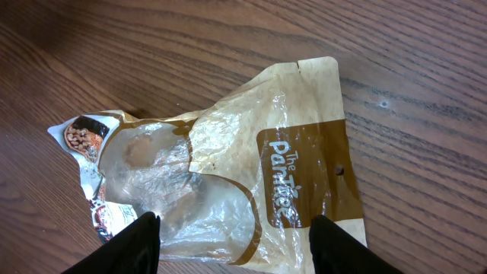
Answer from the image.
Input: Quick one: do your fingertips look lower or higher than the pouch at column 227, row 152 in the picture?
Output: The fingertips are lower in the picture.
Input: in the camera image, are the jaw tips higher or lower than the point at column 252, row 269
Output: In the camera image, the jaw tips appear higher than the point at column 252, row 269.
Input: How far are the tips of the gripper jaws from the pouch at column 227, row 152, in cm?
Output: I'd put it at 7.1 centimetres.
